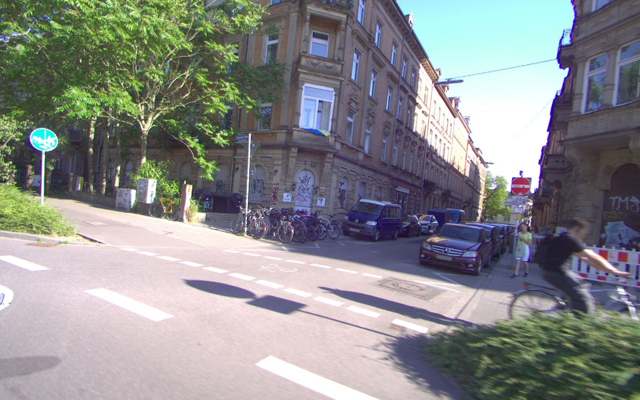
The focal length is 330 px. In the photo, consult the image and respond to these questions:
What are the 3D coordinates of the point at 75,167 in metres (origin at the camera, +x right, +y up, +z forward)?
(-24.37, 3.95, 32.59)

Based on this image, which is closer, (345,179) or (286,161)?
(286,161)

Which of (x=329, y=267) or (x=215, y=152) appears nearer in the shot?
(x=329, y=267)

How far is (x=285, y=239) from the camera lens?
507 inches

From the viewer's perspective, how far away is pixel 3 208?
27.8 ft

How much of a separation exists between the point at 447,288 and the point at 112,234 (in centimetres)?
936

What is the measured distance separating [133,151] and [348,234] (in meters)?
20.0

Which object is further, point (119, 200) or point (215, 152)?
point (215, 152)

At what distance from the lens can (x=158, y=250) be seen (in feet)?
27.3

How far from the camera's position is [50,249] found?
23.2ft

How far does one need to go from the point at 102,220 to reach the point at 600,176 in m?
18.9

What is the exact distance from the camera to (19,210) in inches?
312

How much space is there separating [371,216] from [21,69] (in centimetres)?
1446

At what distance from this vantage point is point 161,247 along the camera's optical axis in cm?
870

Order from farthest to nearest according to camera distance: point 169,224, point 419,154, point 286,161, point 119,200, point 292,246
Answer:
point 419,154 > point 286,161 > point 119,200 > point 169,224 > point 292,246

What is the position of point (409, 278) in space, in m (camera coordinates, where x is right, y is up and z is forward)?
(2.19, -1.65, 8.14)

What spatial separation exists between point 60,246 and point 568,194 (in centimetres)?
2281

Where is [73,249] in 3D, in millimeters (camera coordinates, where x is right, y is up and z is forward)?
(-5614, -876, 7442)

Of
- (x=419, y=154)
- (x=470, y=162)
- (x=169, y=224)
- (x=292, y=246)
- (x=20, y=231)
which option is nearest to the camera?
(x=20, y=231)

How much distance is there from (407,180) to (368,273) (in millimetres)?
25052

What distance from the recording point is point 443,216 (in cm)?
3046

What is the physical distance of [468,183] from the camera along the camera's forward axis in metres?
62.8

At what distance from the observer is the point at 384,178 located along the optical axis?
26.5 m
